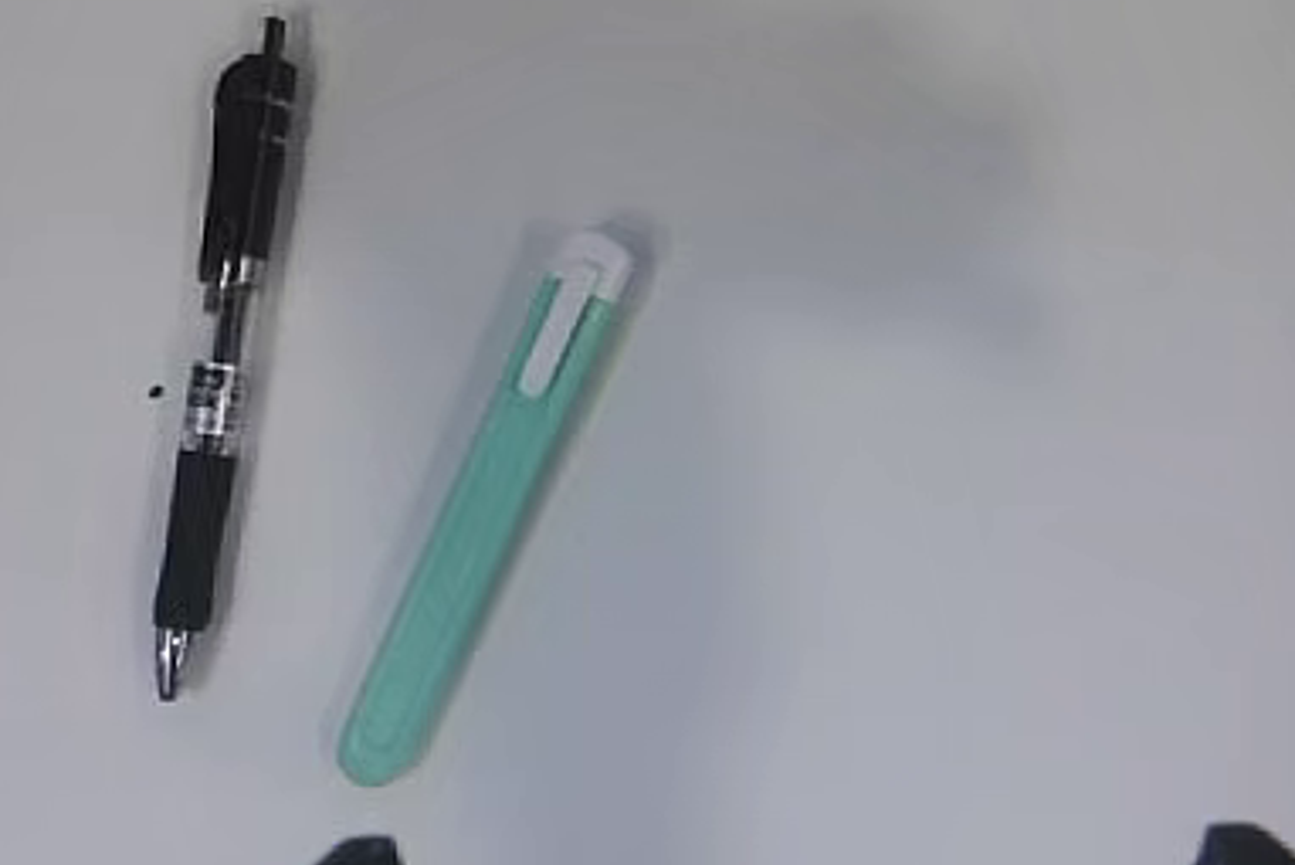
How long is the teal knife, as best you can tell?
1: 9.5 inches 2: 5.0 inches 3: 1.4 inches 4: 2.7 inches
2
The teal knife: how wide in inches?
0.7 inches.
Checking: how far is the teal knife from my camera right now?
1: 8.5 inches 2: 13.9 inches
2
